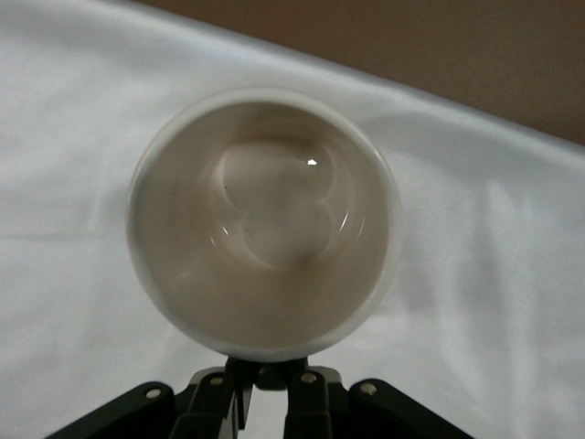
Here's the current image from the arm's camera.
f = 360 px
Q1. How far away from the viewer does the mug at x=265, y=224 sit?
A1. 0.200 m

Q2. The surface at x=395, y=294 is how far from the surface at x=20, y=129?
A2. 0.262 m

